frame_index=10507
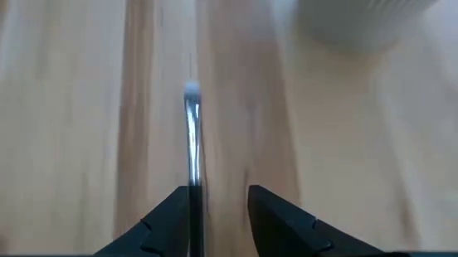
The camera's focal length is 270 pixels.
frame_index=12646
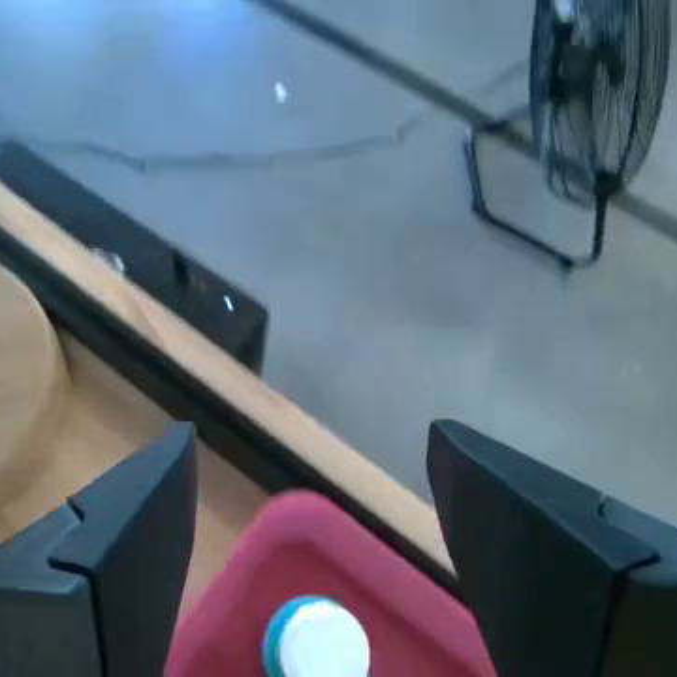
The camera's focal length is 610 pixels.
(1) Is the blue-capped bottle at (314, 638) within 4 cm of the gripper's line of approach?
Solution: No
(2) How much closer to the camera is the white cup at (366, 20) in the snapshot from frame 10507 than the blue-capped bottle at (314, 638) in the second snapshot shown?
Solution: 6.4 cm
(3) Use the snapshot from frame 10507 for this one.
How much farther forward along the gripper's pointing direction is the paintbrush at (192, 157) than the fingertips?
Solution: Roughly 2.7 cm
